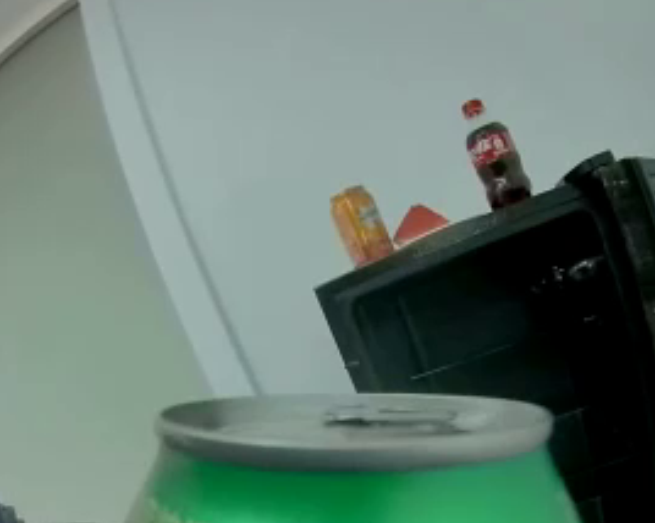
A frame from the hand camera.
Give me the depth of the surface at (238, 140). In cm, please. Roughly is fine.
91 centimetres
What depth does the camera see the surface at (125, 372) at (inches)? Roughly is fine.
36 inches
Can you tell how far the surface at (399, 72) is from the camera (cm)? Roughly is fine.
85 centimetres
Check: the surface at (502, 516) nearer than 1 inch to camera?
No
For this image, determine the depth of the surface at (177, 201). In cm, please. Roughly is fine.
93 centimetres
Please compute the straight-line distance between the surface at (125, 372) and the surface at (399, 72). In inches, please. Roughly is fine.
39 inches
